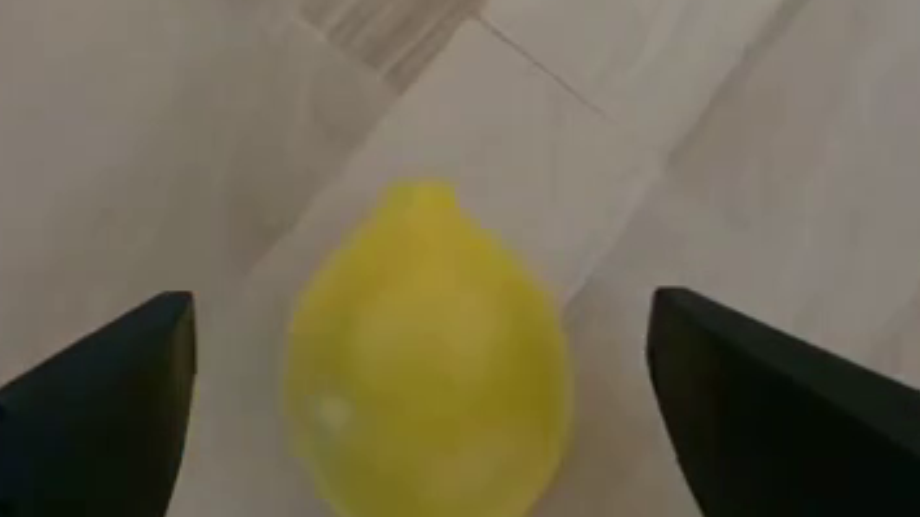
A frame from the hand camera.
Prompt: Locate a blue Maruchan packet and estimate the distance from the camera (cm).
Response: I don't see any blue Maruchan packet in this image.

Prompt: Guess how far the yellow lemon is from the lens. Answer in cm. Roughly is fine.
Response: 11 centimetres.

